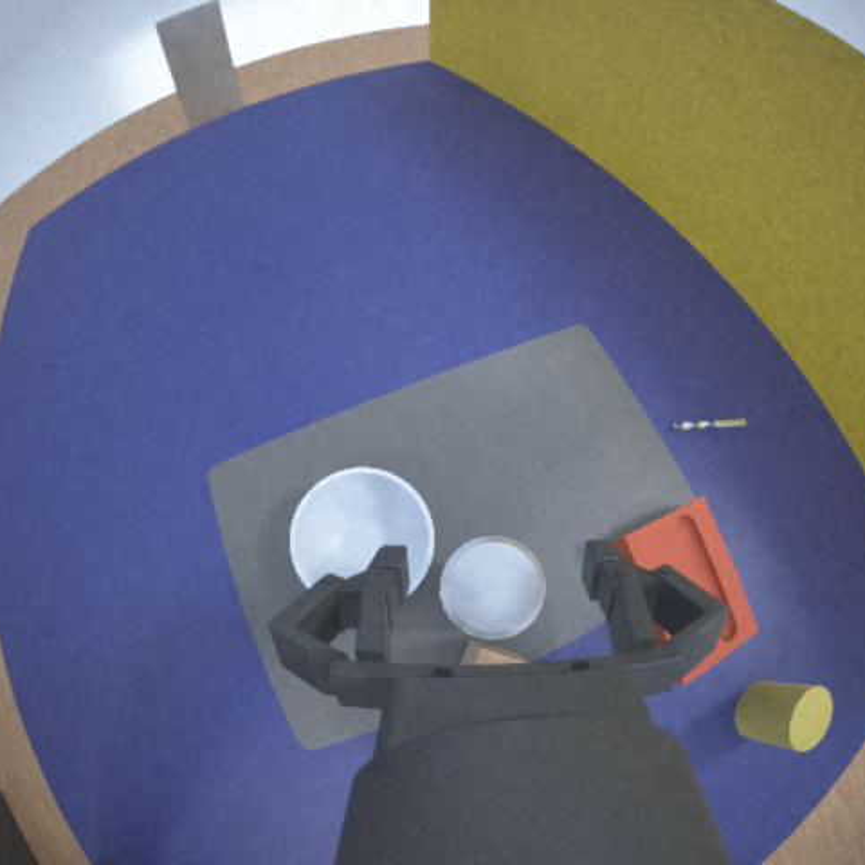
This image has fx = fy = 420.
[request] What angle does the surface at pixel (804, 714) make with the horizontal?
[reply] 1°
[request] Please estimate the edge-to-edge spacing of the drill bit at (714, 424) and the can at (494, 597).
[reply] 8.7 inches
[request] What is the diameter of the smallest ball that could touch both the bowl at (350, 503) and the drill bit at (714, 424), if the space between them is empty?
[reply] 10.0 inches
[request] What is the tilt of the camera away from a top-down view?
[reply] 23°
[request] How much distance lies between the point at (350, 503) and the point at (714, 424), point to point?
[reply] 14.3 inches
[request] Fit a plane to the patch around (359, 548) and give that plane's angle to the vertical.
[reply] 90°
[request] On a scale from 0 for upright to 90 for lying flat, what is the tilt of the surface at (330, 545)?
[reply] 52°
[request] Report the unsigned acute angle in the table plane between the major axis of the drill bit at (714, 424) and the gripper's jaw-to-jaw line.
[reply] 5°
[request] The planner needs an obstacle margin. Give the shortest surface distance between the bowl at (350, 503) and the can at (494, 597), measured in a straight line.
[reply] 0.5 inches
